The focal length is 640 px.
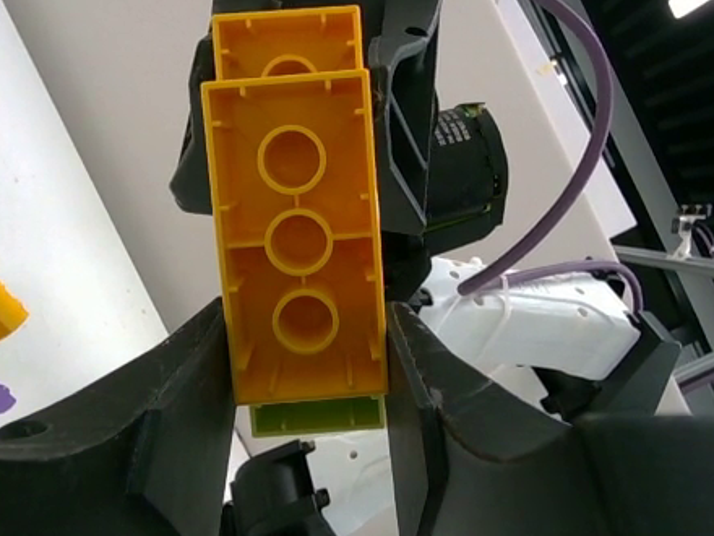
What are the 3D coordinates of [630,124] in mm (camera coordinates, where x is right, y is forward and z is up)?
(1404, 3245, 739)

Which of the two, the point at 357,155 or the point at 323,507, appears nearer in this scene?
the point at 357,155

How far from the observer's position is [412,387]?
94mm

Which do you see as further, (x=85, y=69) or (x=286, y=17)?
(x=85, y=69)

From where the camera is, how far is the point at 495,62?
0.77 m

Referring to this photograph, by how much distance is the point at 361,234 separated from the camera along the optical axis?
0.412 feet

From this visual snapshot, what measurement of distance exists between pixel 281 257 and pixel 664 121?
3710mm

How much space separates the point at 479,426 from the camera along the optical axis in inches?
3.02

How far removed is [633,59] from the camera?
3236mm

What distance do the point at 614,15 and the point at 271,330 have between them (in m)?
3.54

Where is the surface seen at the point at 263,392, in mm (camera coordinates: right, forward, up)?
(-19, 129, -25)

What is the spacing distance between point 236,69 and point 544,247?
0.71 m

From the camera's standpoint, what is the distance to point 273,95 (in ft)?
0.41

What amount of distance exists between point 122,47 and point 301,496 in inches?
23.32

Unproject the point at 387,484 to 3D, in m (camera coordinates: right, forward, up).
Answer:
(0.022, 0.481, -0.162)

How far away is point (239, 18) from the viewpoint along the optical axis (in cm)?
13.0

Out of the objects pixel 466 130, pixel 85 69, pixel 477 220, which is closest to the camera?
pixel 466 130

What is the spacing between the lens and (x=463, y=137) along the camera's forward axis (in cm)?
31.1

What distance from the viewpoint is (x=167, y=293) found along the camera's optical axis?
2.641 ft

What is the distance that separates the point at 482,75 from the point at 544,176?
145mm

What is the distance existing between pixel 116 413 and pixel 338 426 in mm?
65

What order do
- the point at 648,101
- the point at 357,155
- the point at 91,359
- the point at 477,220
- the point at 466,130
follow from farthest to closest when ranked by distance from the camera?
the point at 648,101 > the point at 91,359 > the point at 477,220 > the point at 466,130 > the point at 357,155

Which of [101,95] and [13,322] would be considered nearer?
[13,322]
